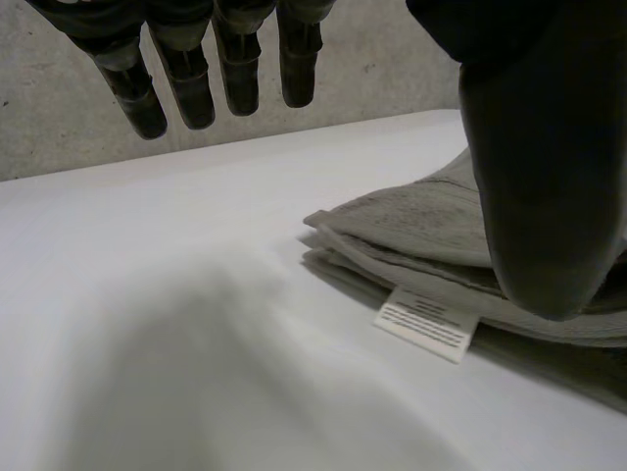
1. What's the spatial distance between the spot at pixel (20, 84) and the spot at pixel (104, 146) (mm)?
123
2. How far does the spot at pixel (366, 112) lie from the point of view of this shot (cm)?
83.6
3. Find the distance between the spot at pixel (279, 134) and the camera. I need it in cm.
71.1
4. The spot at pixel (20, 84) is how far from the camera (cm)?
51.2
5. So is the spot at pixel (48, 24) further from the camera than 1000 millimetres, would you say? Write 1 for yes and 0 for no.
0
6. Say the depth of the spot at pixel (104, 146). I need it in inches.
23.2
